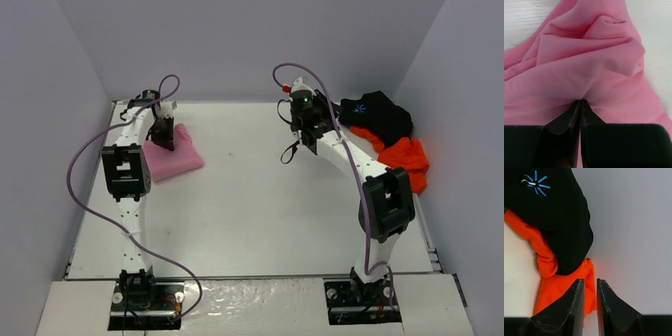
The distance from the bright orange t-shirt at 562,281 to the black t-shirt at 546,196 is 17 cm.
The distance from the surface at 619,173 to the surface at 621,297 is 30 cm.
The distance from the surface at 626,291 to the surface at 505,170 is 35 cm.
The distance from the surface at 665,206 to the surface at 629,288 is 20 cm.
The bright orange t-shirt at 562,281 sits 44 cm from the camera.
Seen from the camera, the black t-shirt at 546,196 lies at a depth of 38 cm.
